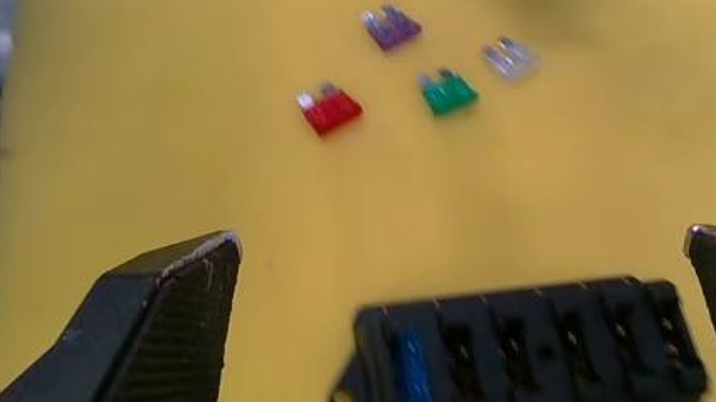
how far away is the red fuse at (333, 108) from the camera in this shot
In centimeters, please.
The red fuse at (333, 108) has a depth from the camera of 23.3 cm.
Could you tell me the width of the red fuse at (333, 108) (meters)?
The red fuse at (333, 108) measures 0.017 m across.
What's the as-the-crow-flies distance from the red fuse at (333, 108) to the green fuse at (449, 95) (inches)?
The real-world distance between the red fuse at (333, 108) and the green fuse at (449, 95) is approximately 1.7 in.
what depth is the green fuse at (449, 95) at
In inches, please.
The estimated depth of the green fuse at (449, 95) from the camera is 9.6 in.
